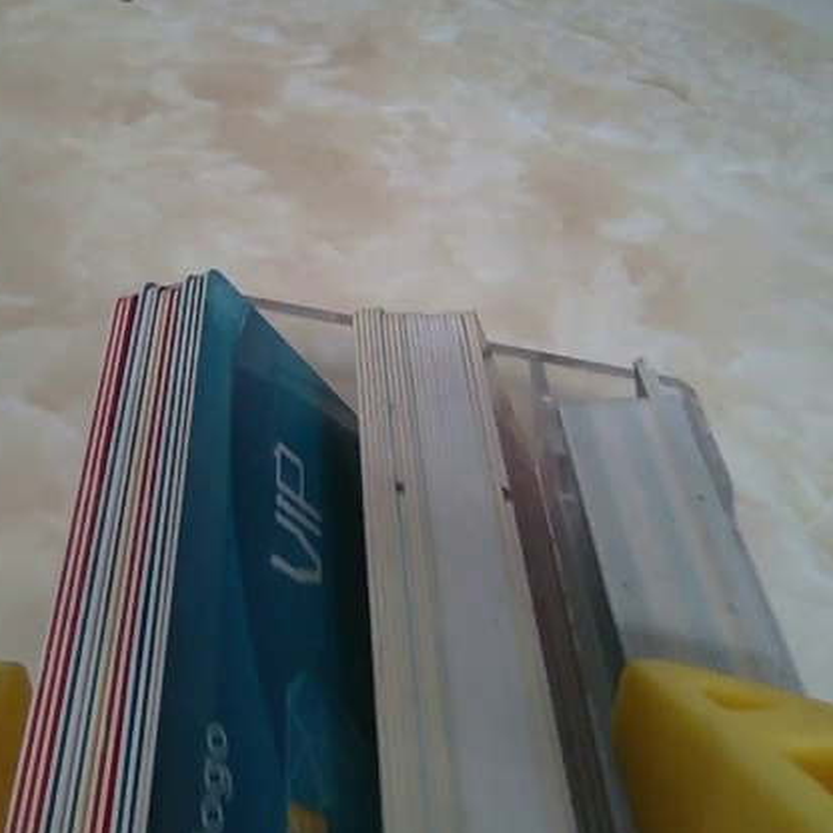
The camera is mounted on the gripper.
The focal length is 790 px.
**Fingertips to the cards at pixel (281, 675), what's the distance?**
0.006 m

